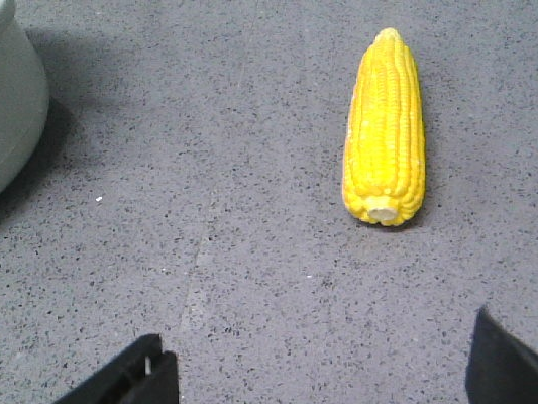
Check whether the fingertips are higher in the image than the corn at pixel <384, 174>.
No.
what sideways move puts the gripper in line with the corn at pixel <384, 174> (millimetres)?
Right by 39 millimetres.
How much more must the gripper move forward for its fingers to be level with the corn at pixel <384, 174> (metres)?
About 0.186 metres.
